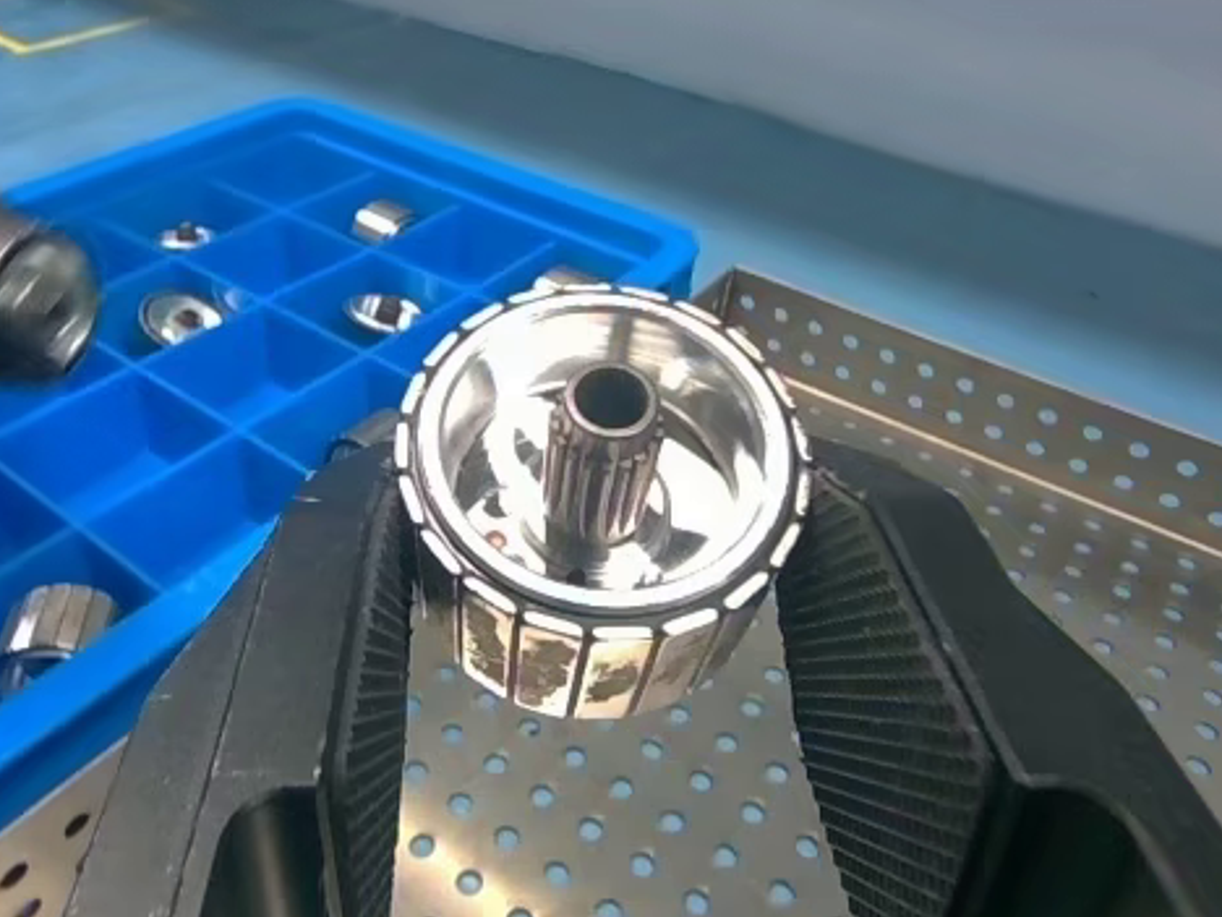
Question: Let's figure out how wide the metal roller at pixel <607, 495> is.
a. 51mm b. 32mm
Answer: b

